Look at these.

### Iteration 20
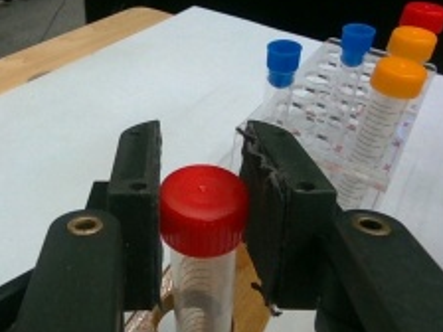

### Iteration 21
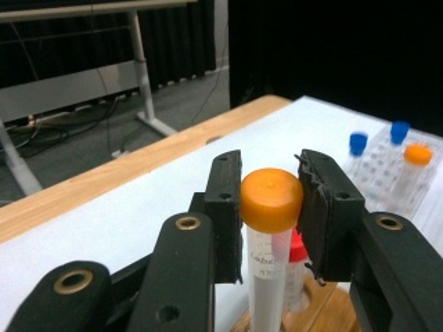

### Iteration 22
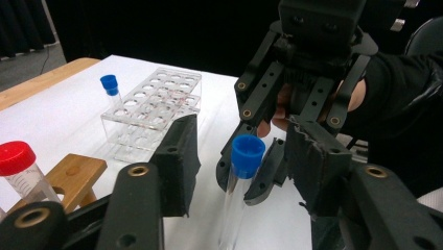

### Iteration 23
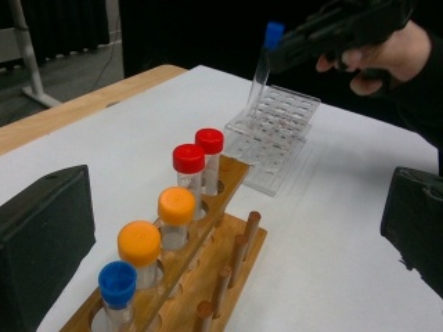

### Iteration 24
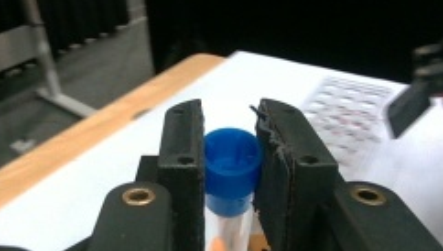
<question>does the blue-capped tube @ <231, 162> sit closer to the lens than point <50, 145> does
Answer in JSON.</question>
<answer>{"estimate": true}</answer>
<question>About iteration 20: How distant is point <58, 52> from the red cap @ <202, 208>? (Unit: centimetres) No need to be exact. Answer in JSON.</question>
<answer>{"estimate_cm": 46}</answer>
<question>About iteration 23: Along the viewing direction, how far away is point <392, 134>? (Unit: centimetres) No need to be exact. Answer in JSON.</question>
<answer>{"estimate_cm": 54}</answer>
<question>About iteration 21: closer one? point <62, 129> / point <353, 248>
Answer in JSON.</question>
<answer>{"estimate": "point <353, 248>"}</answer>
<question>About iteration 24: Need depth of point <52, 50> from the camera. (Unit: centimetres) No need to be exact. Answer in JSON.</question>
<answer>{"estimate_cm": 236}</answer>
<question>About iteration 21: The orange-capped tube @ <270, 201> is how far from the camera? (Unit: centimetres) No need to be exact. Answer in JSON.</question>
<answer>{"estimate_cm": 8}</answer>
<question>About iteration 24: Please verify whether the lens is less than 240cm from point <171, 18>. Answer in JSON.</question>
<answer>{"estimate": true}</answer>
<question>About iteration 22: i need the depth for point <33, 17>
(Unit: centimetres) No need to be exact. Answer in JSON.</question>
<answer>{"estimate_cm": 202}</answer>
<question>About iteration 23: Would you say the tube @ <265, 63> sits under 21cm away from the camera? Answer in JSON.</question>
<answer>{"estimate": false}</answer>
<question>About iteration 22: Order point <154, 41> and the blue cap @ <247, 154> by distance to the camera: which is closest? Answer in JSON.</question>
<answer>{"estimate": "blue cap @ <247, 154>"}</answer>
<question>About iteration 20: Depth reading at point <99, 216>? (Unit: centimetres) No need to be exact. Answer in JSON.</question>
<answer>{"estimate_cm": 7}</answer>
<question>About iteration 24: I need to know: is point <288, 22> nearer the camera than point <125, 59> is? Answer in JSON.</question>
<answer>{"estimate": true}</answer>
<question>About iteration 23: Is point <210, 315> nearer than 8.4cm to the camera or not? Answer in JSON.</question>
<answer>{"estimate": false}</answer>
